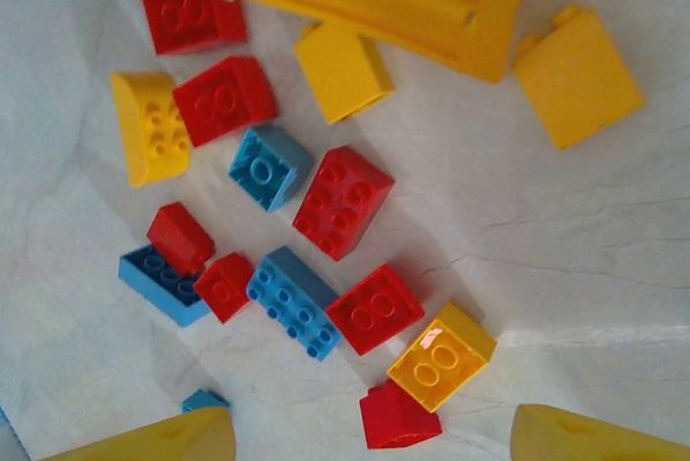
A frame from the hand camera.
If the yellow brick located at (x=577, y=77) were pushed straight toward the loose legos, which way would it move from the camera's view, left or right?

Left

If the photo is flipped horizontally, on which side of the loose legos would the yellow brick located at (x=577, y=77) appear: right or left?

Left

Sweeping upward from the bottom border of the picture, would the loose legos be reached before the yellow brick located at (x=577, y=77)?

Yes

